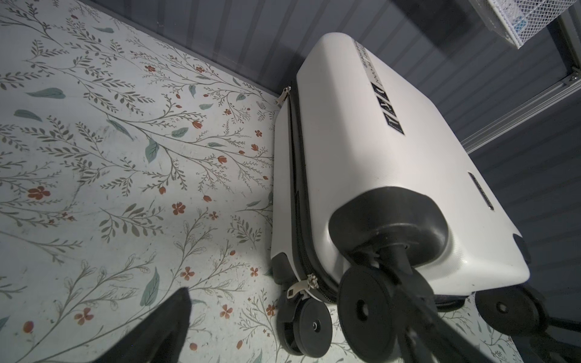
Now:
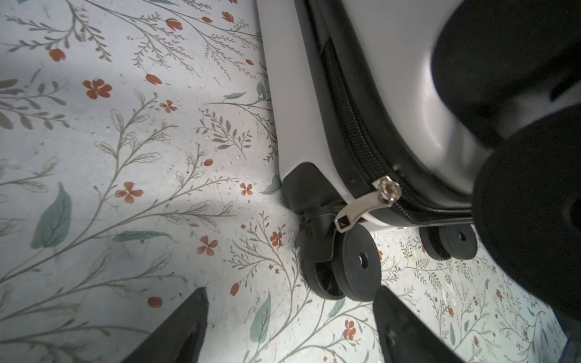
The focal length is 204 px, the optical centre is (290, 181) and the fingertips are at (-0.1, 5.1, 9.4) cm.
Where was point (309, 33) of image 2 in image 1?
[292, 180]
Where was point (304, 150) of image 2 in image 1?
[283, 244]
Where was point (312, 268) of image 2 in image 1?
[282, 327]
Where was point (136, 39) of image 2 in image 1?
[200, 173]
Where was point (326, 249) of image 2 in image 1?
[291, 313]
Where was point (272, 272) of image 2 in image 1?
[265, 335]
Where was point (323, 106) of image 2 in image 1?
[292, 224]
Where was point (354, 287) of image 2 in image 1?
[305, 344]
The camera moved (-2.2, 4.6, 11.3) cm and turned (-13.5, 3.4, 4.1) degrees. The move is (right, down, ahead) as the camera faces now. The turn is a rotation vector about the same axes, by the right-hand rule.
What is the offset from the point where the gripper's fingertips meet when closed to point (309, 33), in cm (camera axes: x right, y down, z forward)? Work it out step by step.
Same point in image 1: (292, 180)
Lens distortion: small, but non-square pixels can throw off triangulation
Estimated depth ≈ 15.1 cm
Right of the camera ≈ 1.4 cm
Down from the camera ≈ -10.3 cm
From the fingertips = (right, down, depth) − fingertips = (1.4, -10.3, 15.1) − (-0.1, 5.1, 9.4) = (1.5, -15.4, 5.7) cm
Would the fingertips close on that exact spot? no
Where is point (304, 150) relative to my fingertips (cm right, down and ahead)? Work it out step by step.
Same point in image 1: (283, 244)
Lens distortion: small, but non-square pixels can throw off triangulation
Estimated depth ≈ 15.8 cm
Right of the camera = (x − centre x) × depth ÷ focal length = (304 − 290) × 15.8 ÷ 204 = 1.1 cm
Down from the camera = (y − centre y) × depth ÷ focal length = (150 − 181) × 15.8 ÷ 204 = -2.4 cm
From the fingertips = (right, down, depth) − fingertips = (1.1, -2.4, 15.8) − (-0.1, 5.1, 9.4) = (1.2, -7.5, 6.4) cm
Would the fingertips close on that exact spot? no
